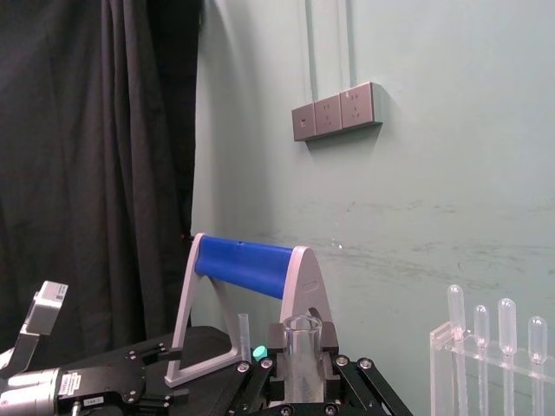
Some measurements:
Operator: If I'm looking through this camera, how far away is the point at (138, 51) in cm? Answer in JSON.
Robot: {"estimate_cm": 97.4}
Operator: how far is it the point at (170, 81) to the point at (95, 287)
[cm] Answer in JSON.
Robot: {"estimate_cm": 74.7}
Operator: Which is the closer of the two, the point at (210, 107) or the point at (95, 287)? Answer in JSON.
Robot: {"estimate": "point at (95, 287)"}
